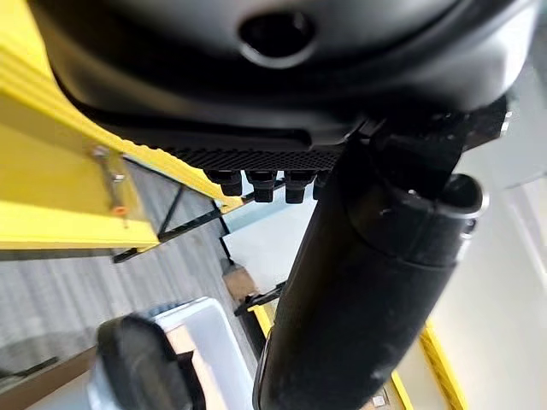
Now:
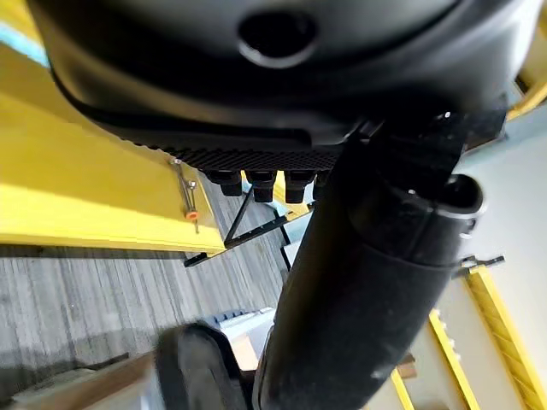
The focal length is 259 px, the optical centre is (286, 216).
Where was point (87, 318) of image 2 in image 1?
[6, 325]
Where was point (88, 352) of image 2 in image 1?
[12, 360]
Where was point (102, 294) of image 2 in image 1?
[22, 298]
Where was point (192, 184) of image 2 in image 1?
[118, 176]
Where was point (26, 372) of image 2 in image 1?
out of view
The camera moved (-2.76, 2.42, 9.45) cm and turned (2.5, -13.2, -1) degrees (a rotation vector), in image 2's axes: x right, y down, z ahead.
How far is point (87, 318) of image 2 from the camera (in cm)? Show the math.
In image 1: (6, 325)
Lens distortion: too large to triangulate
Estimated depth ≈ 61.3 cm
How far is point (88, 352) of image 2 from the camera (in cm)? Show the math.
In image 1: (12, 360)
Lens distortion: too large to triangulate
Estimated depth ≈ 58.5 cm
